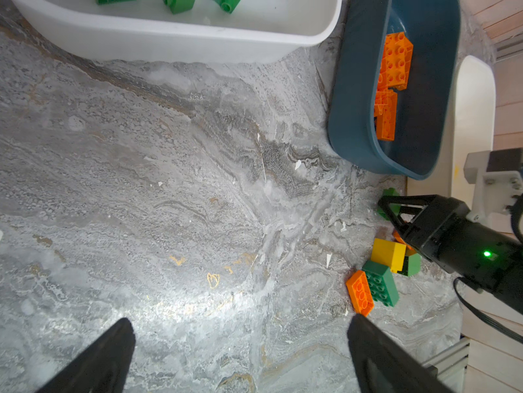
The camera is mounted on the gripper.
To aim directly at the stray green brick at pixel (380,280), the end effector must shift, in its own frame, down.
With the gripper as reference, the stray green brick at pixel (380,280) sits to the right.
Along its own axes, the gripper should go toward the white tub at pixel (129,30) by 57 millimeters left and 112 millimeters up.
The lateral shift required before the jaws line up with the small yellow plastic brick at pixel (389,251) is 227 millimeters right.
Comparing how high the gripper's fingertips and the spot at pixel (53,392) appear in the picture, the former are higher.
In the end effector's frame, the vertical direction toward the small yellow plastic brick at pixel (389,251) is down.
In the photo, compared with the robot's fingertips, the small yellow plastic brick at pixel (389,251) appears higher.
